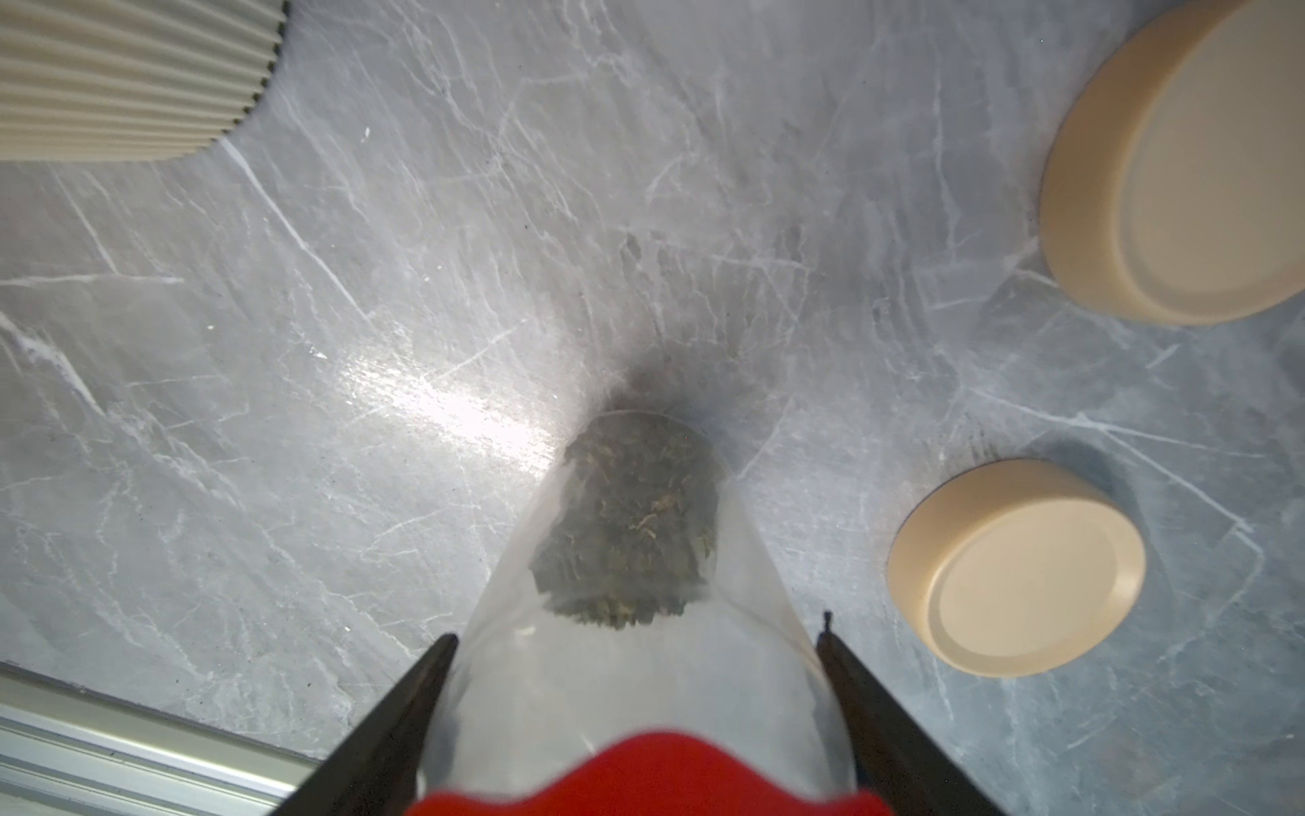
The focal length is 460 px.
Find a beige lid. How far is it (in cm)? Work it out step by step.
Pixel: (1017, 562)
Opposite edges: (936, 491), (1092, 647)
Apparent span = sqrt((1092 - 936)^2 + (647 - 491)^2) = 221 px
Actual span ≈ 8.6 cm
Depth = focal length * actual span / apparent span = 460 * 8.6 / 221 = 17.9 cm
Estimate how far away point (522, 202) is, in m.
0.141
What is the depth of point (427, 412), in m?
0.166
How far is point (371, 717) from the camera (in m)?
0.071
